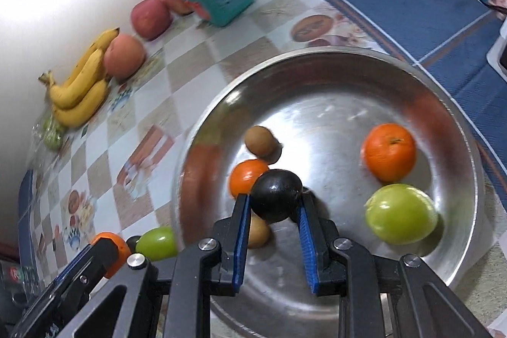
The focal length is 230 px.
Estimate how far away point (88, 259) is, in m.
0.096
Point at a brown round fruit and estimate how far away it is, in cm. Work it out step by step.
Position in the image: (260, 142)
Edge pixels: (248, 129), (271, 153)
Apparent span = sqrt((271 - 248)^2 + (153 - 129)^2) = 33 px
Actual span ≈ 2.7 cm
Depth = focal length * actual span / apparent span = 230 * 2.7 / 33 = 18.8 cm
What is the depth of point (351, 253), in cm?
7.1
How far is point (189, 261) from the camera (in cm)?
6.8
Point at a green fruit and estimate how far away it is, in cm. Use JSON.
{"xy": [400, 212], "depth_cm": 11.9}
